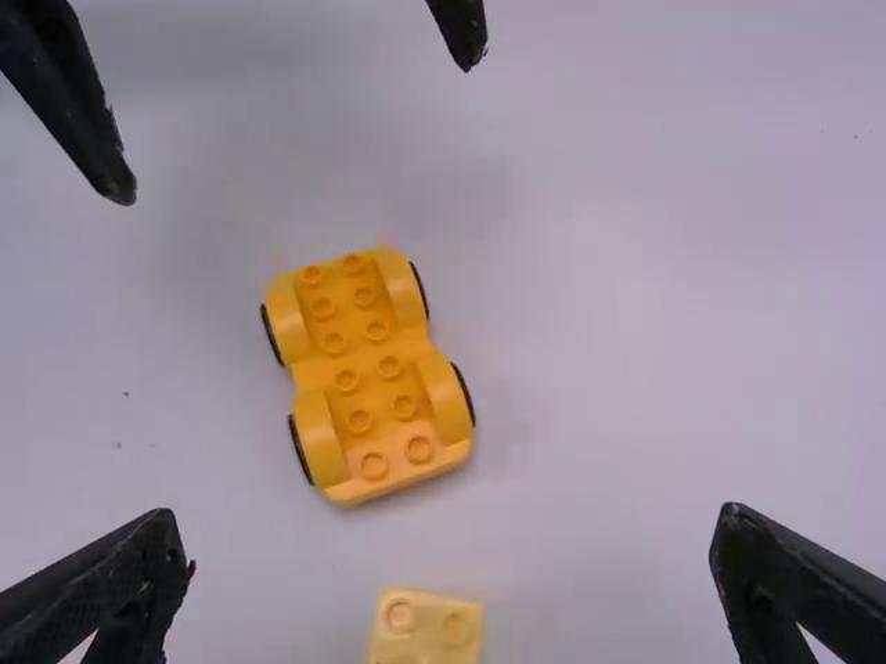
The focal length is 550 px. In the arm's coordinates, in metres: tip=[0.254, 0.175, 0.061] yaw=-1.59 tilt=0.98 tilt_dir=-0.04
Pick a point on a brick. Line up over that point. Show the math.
Brick: pixel (427, 630)
Spot straight below the gripper: (441, 592)
Error right in the image ≈ -0.005 m
Error up in the image ≈ -0.012 m
Image right, in the arm's axes = (cos(yaw), sin(yaw)) = (cos(-1.59), sin(-1.59)) = (-0.019, -1.000)
Image up, in the arm's axes = (-sin(yaw), cos(yaw)) = (1.000, -0.019)
Move = error right · image right + error up · image up = -0.005 · (-0.019, -1.000) + (-0.012) · (1.000, -0.019) = (-0.012, 0.005) m
New position = tip + move = (0.254, 0.175) + (-0.012, 0.005) = (0.242, 0.180) m
Length of the move = √((-0.012)² + 0.005²) = 0.013 m
Lined up before the move (within 0.02 m)? 0.013 < 0.02, so yes
